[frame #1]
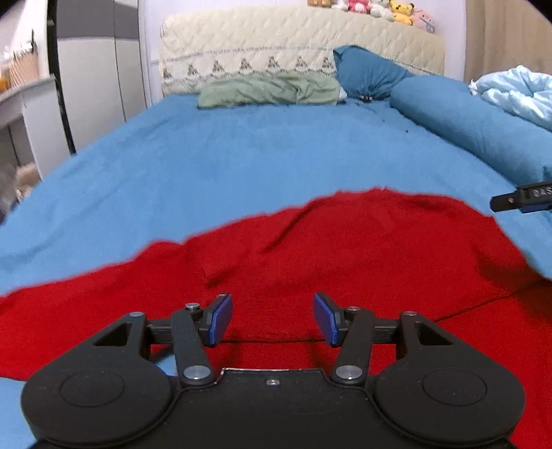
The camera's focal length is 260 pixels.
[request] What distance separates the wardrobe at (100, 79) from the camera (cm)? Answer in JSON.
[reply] {"estimate_cm": 75.7}
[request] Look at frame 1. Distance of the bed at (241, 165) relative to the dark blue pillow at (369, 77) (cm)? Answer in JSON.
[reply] {"estimate_cm": 107.7}
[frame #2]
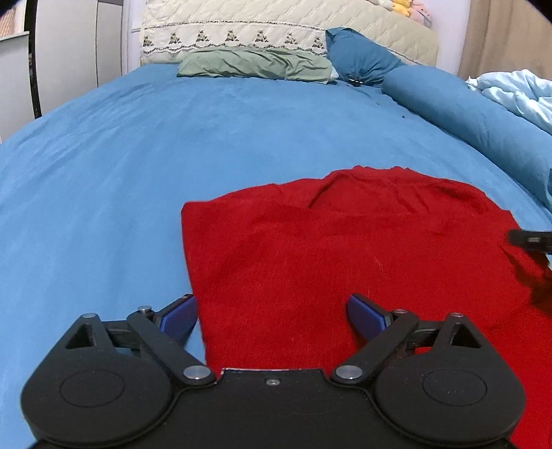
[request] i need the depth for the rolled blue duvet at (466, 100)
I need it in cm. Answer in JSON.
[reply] {"estimate_cm": 50.2}
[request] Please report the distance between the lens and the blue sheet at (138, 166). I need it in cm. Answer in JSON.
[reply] {"estimate_cm": 22.8}
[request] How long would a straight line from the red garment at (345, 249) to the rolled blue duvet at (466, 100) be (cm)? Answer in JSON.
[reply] {"estimate_cm": 73.3}
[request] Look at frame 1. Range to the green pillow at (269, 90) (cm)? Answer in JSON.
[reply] {"estimate_cm": 90.7}
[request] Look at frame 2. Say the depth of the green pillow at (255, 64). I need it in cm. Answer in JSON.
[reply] {"estimate_cm": 78.1}
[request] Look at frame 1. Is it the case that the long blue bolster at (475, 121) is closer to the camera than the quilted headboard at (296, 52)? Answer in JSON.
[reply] {"estimate": true}
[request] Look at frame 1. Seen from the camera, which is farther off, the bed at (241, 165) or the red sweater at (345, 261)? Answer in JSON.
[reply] {"estimate": "bed"}
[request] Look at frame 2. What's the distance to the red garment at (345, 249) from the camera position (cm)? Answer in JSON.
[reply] {"estimate_cm": 16.9}
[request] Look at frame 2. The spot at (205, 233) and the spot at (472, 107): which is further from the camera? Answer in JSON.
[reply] {"estimate": "spot at (472, 107)"}
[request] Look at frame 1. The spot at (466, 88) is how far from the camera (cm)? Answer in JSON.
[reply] {"estimate_cm": 60.2}
